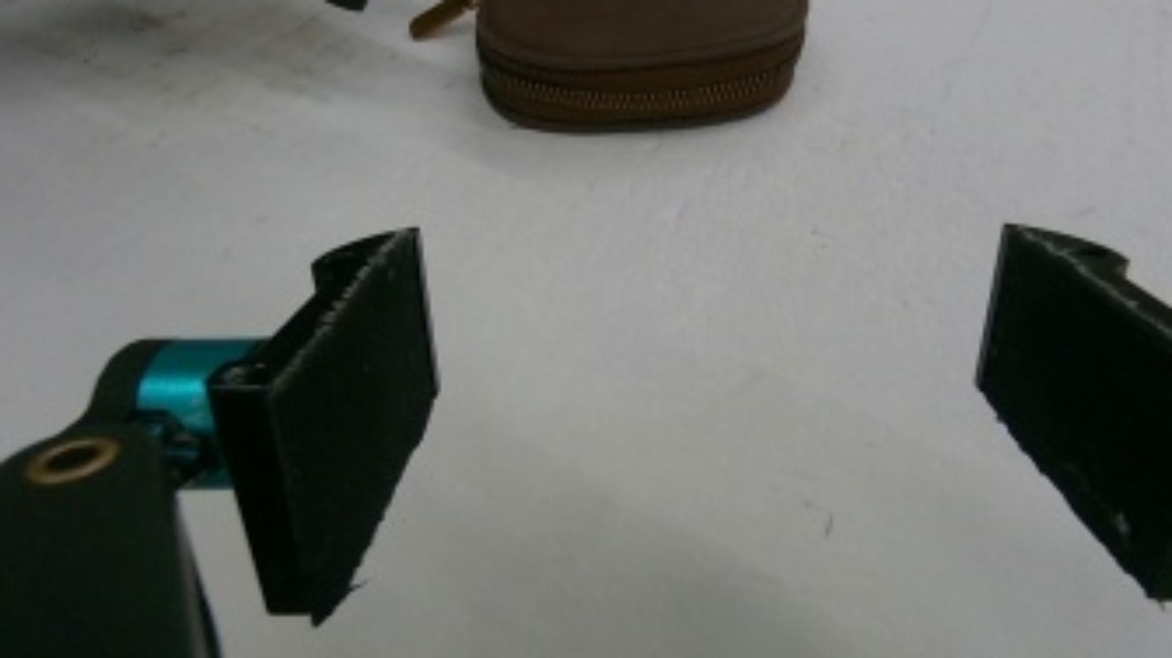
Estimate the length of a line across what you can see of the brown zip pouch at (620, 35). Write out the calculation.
Physical size ≈ 10.1 cm
Edges: (479, 47), (806, 21)
Apparent size = √((806 - 479)² + (47 - 21)²) = 328 px
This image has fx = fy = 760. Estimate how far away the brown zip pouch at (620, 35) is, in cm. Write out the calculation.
Distance from the camera = focal length × physical size / apparent size = 760 × 10.1 / 328 = 23.4 cm
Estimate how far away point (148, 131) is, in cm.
24.6
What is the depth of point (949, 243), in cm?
20.5
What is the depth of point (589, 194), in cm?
22.0
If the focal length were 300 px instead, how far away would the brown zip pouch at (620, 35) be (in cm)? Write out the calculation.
Distance from the camera = focal length × physical size / apparent size = 300 × 10.1 / 328 = 9.2 cm
